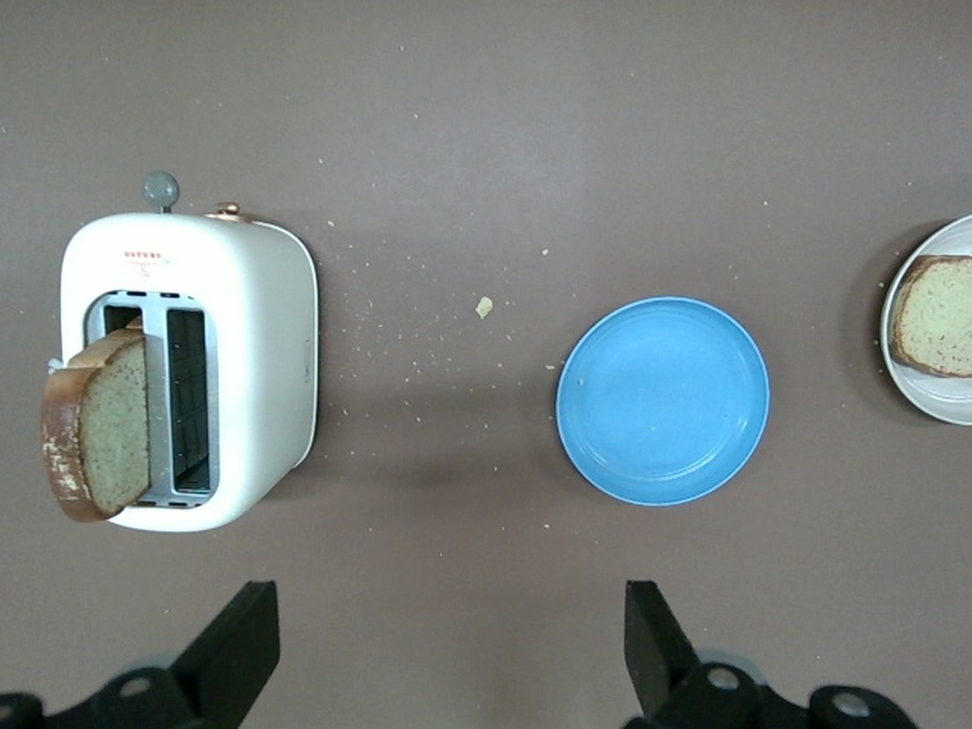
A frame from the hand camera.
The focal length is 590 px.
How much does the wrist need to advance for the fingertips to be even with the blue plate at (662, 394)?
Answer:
0.399 m
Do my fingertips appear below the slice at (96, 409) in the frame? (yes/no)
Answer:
yes
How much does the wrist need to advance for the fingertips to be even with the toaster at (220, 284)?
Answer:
0.229 m
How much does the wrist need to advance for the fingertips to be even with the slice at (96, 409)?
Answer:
0.179 m
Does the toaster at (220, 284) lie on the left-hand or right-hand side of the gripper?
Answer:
left
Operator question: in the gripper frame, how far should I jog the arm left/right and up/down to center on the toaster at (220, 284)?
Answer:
0.167 m to the left, 0.099 m up
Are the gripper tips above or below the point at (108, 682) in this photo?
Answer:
above
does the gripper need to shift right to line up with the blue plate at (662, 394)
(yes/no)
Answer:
yes
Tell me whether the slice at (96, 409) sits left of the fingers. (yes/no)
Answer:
yes
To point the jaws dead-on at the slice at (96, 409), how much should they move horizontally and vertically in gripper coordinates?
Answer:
0.221 m to the left, 0.024 m up
